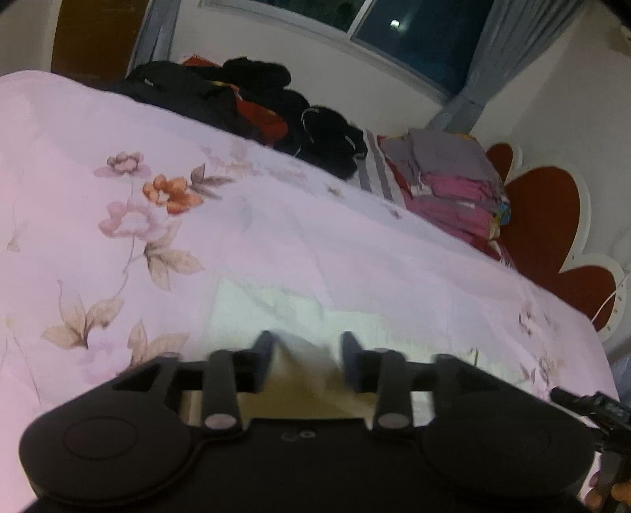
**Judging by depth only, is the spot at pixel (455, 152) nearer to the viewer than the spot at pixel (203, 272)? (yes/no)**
No.

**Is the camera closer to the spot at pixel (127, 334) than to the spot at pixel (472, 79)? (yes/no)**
Yes.

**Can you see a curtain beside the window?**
Yes, a grey one.

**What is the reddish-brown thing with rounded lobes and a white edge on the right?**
It looks like the headboard of the bed.

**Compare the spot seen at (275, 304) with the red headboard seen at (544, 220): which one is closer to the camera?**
The spot seen at (275, 304).

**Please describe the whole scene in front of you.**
I'm looking across a bed covered with a pale pink sheet printed with flowers and leaves. A heap of dark clothes and a stack of folded fabrics sit at the far side, below a window with a grey curtain. My black gripper is in the foreground, near a pale piece of material on the bed.

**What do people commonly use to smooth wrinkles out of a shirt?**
An iron.

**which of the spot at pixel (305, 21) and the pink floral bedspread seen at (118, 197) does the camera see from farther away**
The spot at pixel (305, 21).

